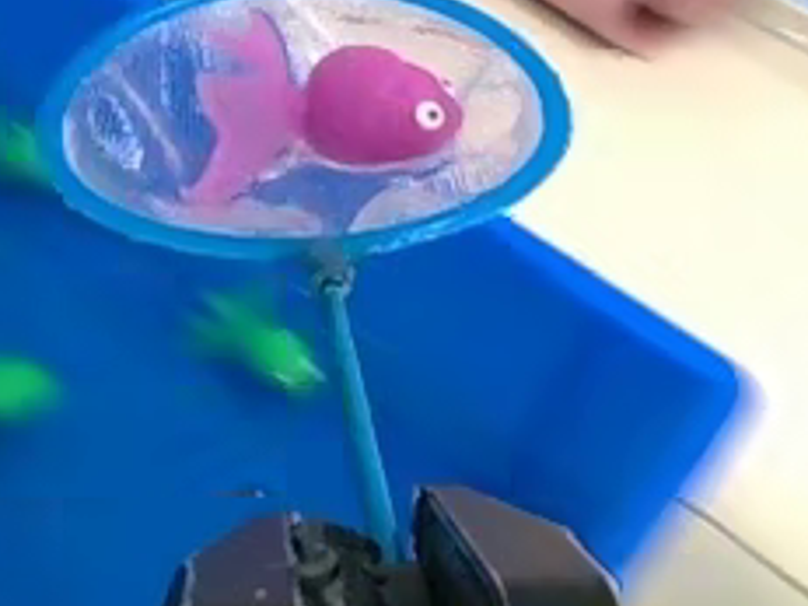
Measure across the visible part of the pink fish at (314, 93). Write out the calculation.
Real span: about 3.6 cm
Edge pixels: (203, 114), (430, 73)
Span in pixels = sqrt((430 - 203)^2 + (114 - 73)^2) = 231 px
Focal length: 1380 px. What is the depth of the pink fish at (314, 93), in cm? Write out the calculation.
Distance = focal length * real span / span in pixels = 1380 * 3.6 / 231 = 21.5 cm
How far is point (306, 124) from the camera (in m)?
0.212
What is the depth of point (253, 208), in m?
0.209
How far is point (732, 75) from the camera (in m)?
0.574
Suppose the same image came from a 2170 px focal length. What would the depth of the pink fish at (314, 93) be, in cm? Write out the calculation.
Distance = focal length * real span / span in pixels = 2170 * 3.6 / 231 = 33.8 cm
